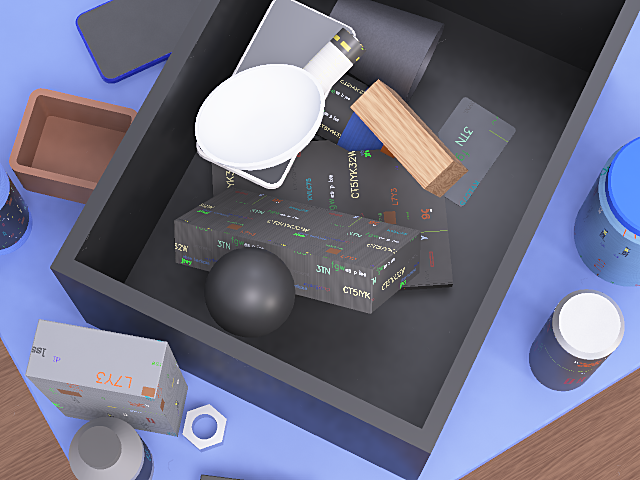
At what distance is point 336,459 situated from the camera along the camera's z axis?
1166 mm

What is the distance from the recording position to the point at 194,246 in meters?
1.124

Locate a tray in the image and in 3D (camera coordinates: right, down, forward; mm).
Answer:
(66, 143), at (-216, -82, 1240)

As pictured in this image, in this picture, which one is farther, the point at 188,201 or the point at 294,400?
the point at 188,201

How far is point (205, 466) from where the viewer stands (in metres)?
1.165

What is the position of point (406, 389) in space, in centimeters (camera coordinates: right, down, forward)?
(7.0, 12.1, 118.0)

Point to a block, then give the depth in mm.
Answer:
(409, 139), 1113 mm

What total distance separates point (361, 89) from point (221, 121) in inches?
5.09

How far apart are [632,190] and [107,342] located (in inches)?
15.88

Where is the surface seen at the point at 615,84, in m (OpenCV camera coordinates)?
(0.256, -0.135, 1.259)

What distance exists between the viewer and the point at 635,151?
1094mm

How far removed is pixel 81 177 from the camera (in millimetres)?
1231

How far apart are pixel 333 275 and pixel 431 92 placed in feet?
0.843

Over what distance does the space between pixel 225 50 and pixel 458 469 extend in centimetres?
38.7

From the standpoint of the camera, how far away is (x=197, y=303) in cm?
120.0

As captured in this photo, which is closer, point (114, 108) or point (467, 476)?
point (114, 108)

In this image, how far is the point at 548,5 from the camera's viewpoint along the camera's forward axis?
1184 millimetres

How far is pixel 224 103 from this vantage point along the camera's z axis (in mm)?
1128
